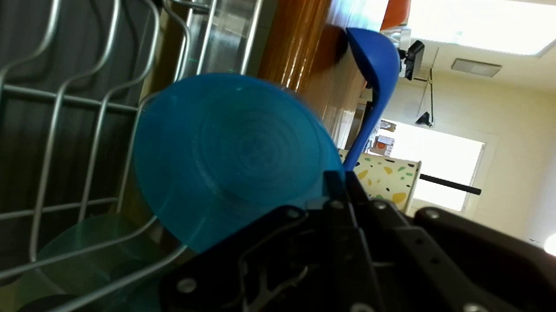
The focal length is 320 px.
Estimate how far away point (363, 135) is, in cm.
30.8
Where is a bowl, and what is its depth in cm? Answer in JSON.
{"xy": [236, 143], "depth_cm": 19.9}
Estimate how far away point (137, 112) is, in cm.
25.0
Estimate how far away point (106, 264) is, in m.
0.213
